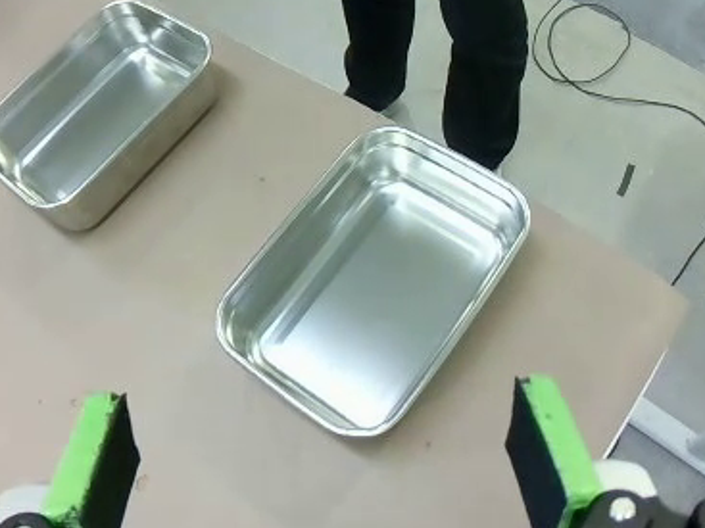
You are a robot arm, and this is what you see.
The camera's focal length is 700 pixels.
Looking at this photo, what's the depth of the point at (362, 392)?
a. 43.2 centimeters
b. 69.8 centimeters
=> a.
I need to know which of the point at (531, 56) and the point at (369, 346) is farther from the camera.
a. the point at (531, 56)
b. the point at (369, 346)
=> a.
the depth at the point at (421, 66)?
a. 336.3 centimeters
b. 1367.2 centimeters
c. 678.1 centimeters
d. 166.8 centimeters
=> d.
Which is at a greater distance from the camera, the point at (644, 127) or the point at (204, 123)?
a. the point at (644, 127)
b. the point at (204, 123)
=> a.
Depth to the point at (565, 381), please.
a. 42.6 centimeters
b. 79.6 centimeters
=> a.
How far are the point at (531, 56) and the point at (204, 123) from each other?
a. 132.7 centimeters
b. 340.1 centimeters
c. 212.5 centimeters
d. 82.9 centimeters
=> a.
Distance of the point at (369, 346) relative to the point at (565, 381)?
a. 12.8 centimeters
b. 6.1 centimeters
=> a.
